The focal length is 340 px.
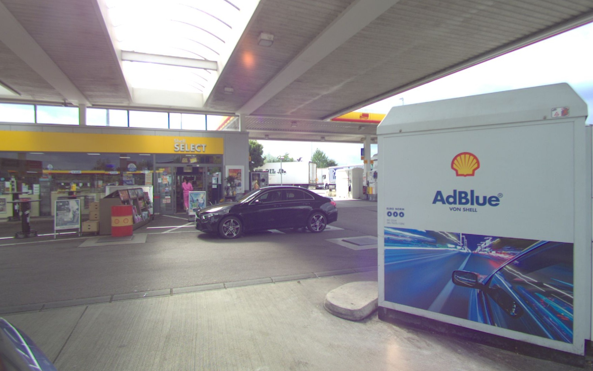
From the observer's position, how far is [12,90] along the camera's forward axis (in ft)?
41.1

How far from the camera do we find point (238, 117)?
57.5ft

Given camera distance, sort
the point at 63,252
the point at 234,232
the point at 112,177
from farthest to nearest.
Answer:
the point at 112,177 → the point at 234,232 → the point at 63,252

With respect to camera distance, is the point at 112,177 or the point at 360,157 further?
the point at 360,157

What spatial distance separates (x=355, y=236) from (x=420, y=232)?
2222 mm

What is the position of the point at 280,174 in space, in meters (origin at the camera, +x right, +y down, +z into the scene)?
(-2.04, -1.43, 43.70)

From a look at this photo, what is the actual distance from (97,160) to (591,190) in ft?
80.7

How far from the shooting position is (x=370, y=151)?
26.2 m

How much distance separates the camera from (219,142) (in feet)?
54.8

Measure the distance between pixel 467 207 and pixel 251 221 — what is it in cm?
705

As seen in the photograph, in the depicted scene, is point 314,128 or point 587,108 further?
point 314,128

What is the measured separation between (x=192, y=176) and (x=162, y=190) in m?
6.45

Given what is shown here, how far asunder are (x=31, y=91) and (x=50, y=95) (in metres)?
0.60

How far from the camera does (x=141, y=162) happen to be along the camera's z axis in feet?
75.5

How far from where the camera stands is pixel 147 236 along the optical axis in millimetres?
10298

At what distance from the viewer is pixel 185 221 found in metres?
13.6

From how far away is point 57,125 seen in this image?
46.5ft

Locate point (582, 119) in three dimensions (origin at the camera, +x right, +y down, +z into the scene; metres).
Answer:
(2.25, -0.51, 2.66)

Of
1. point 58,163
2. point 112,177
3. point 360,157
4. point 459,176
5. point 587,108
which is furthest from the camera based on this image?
point 360,157

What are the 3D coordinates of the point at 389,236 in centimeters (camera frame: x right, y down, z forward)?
(264, 140, 961)

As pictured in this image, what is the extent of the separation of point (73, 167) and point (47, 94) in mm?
10899

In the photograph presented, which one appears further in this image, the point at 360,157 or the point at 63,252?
the point at 360,157

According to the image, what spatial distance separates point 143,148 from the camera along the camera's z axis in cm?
1545
